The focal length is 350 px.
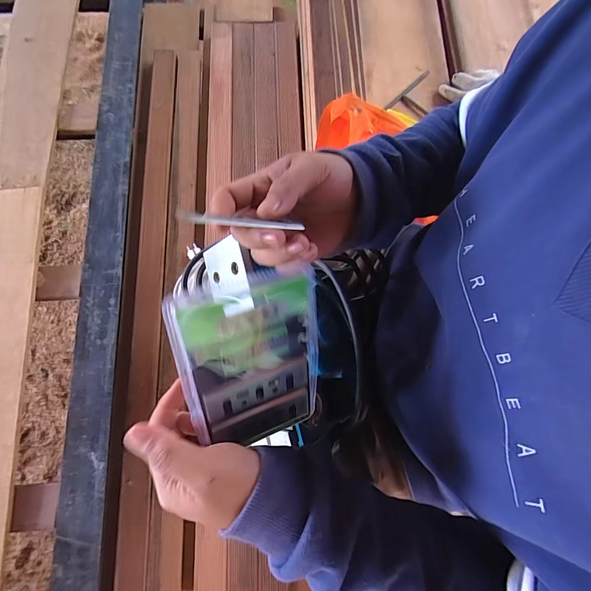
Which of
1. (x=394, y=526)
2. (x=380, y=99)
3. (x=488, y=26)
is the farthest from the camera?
(x=488, y=26)

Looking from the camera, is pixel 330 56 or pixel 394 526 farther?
pixel 330 56

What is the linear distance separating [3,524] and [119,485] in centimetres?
22.3

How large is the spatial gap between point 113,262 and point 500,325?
0.906m

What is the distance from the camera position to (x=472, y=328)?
0.866ft

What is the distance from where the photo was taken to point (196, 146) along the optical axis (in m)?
1.096

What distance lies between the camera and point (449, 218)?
0.310 metres

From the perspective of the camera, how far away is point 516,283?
230mm

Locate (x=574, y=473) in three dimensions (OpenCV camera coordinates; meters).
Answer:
(0.155, 0.099, 0.196)

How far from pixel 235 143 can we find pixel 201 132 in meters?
0.117

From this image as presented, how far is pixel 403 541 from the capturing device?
0.260 meters

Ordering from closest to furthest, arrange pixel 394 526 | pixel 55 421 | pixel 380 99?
1. pixel 394 526
2. pixel 380 99
3. pixel 55 421

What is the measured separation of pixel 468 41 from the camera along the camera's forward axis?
838 mm

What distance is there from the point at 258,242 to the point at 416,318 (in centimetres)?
19.2

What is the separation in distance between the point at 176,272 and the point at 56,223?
1.408 metres

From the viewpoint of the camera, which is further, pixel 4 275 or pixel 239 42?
pixel 239 42

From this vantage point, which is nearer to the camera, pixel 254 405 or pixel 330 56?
pixel 254 405

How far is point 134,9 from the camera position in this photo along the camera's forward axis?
1121 mm

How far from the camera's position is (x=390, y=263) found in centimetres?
42.9

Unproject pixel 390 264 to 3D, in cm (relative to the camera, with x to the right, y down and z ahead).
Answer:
(11.6, -3.7, 42.7)

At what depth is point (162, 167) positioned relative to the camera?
3.353ft

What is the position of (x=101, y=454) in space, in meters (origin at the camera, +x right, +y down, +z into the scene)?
(-0.434, 0.354, 0.788)

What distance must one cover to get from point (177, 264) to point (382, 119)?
63.9 cm
